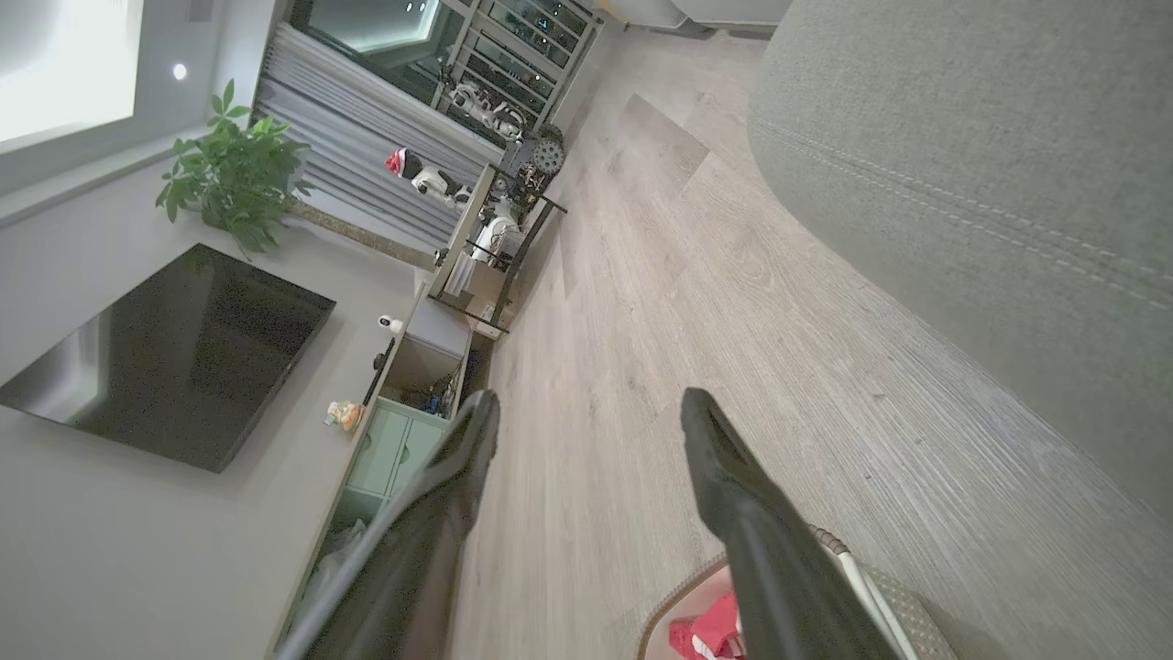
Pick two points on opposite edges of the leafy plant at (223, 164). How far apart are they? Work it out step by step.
Real span: about 86.6 cm
Edge pixels: (182, 138), (289, 205)
Span in the image = sqrt((289 - 182)^2 + (205 - 138)^2) = 126 px
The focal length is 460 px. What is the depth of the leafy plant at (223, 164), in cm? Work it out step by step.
Depth = focal length * real span / span in the image = 460 * 86.6 / 126 = 316.2 cm
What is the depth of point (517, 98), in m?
3.676
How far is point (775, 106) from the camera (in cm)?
37.3
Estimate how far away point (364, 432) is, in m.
1.747
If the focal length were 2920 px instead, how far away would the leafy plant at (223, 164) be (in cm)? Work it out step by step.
Depth = focal length * real span / span in the image = 2920 * 86.6 / 126 = 2006.9 cm
